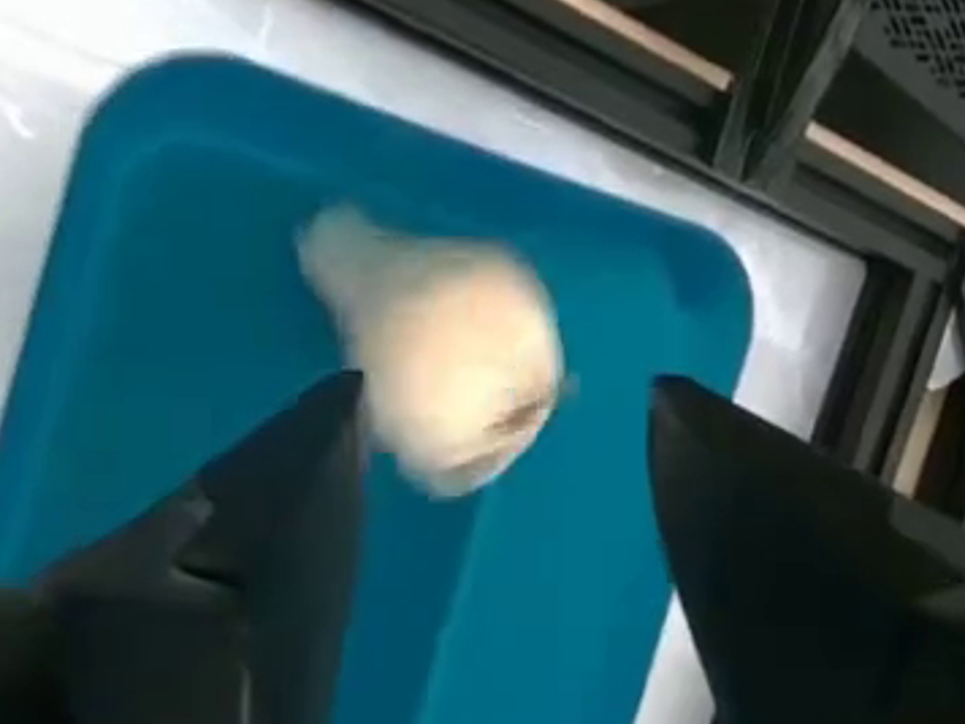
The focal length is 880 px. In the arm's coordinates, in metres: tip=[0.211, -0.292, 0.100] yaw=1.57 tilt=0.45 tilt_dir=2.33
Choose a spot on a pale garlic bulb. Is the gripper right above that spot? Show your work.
Pale garlic bulb: at (435, 370)
Where the gripper would land: (332, 309)
Error right in the image: about 0.011 m
Error up in the image: about -0.008 m
Image right, in the arm's axes = (cos(yaw), sin(yaw)) = (cos(1.57), sin(1.57)) = (0.001, 1.000)
Image up, in the arm's axes = (-sin(yaw), cos(yaw)) = (-1.000, 0.001)
Move = error right * image right + error up * image up = 0.011 * (0.001, 1.000) + (-0.008) * (-1.000, 0.001) = (0.008, 0.011) m
Goal = tip + move = (0.211, -0.292) + (0.008, 0.011) = (0.219, -0.281) m
Distance to move = sqrt(0.008^2 + 0.011^2) = 0.014 m
Lined up (within 0.02 m)? 0.014 < 0.02, so yes
